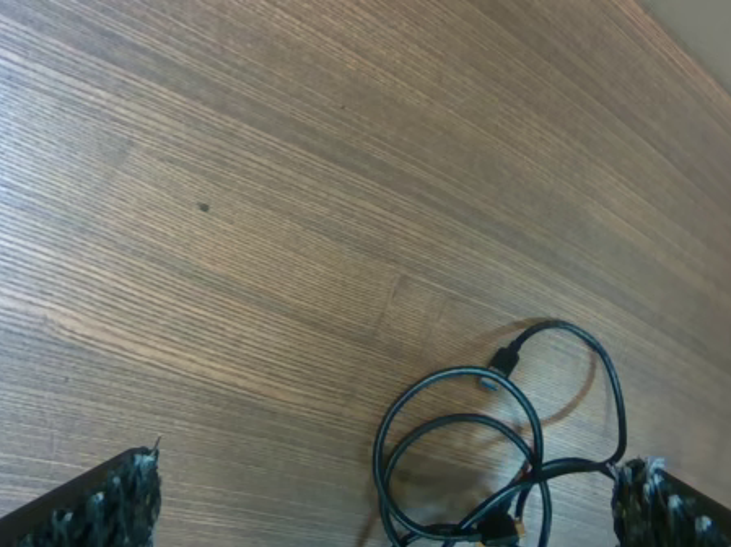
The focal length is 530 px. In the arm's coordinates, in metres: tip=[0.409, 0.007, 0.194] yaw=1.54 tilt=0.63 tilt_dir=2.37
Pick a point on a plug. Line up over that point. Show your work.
Plug: pixel (503, 360)
Spot straight below the gripper: (221, 352)
Error right in the picture ≈ 0.187 m
Error up in the picture ≈ -0.012 m
Picture right, in the arm's axes = (cos(yaw), sin(yaw)) = (cos(1.54), sin(1.54)) = (0.031, 1.000)
Picture up, in the arm's axes = (-sin(yaw), cos(yaw)) = (-1.000, 0.031)
Move = error right * picture right + error up * picture up = 0.187 * (0.031, 1.000) + (-0.012) * (-1.000, 0.031) = (0.018, 0.187) m
Goal = tip + move = (0.409, 0.007) + (0.018, 0.187) = (0.427, 0.194) m
Length of the move = sqrt(0.018^2 + 0.187^2) = 0.188 m
Lined up before moving (within 0.02 m)? 0.188 >= 0.02, so no
